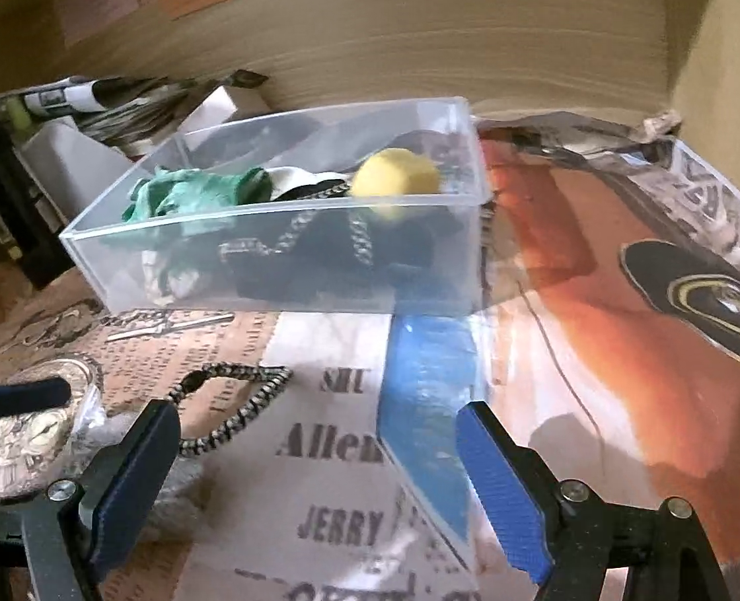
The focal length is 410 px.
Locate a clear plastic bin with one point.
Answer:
[143, 242]

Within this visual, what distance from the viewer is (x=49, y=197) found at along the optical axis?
0.312 meters

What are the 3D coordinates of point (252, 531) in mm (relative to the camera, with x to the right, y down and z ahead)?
(-43, 90, 135)

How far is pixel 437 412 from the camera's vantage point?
6.62 inches

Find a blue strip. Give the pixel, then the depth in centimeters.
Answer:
(425, 407), 17.1 centimeters

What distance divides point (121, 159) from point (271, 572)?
0.389 metres

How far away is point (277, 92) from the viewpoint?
0.393 metres

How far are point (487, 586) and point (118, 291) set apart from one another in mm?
274

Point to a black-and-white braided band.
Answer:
(228, 407)

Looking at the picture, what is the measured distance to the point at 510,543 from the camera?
0.241 feet

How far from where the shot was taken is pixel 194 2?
0.323 metres

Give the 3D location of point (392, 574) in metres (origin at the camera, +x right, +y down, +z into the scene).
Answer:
(0.010, 0.090, 0.114)

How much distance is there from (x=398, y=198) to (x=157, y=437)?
13.1cm

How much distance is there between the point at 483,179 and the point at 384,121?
0.155 meters

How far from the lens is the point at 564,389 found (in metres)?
0.159

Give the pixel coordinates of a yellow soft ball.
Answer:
[394, 172]

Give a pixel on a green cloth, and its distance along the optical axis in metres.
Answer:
(187, 193), 0.225 metres

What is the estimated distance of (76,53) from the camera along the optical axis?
36.6cm

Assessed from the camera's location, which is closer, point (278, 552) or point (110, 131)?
point (278, 552)

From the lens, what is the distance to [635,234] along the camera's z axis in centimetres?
23.6

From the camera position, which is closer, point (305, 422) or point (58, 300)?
point (305, 422)

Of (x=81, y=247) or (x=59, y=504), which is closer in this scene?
(x=59, y=504)
